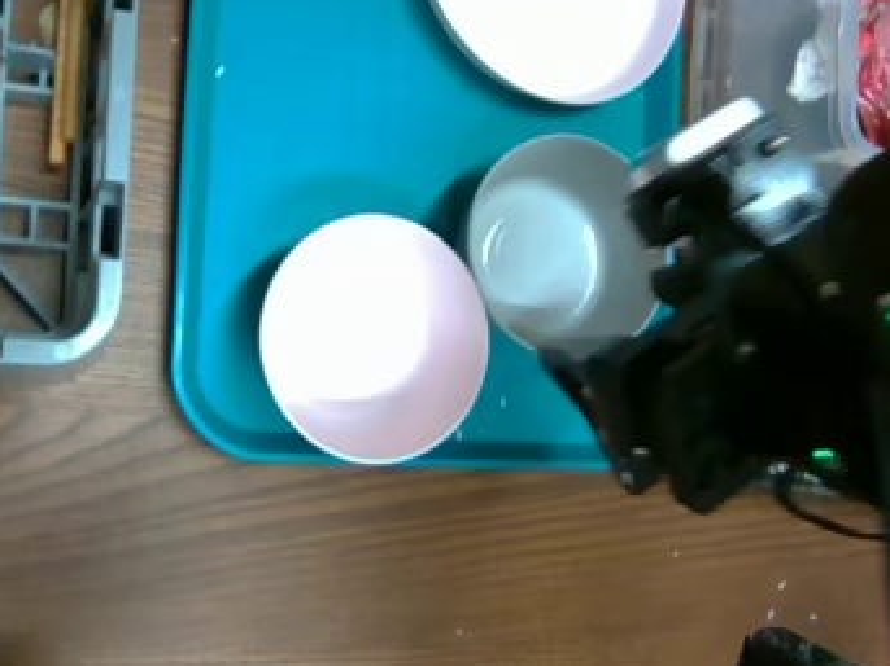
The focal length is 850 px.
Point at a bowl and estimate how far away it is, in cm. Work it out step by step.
Position in the image: (372, 312)
Edges: (289, 255), (461, 427)
Apparent size = √((461 − 289)² + (427 − 255)²) = 243 px
True size ≈ 12.0 cm
Distance = focal length × true size ÷ apparent size = 850 × 12.0 ÷ 243 = 42.0 cm
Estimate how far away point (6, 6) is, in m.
0.39
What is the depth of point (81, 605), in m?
0.41
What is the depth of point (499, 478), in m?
0.49
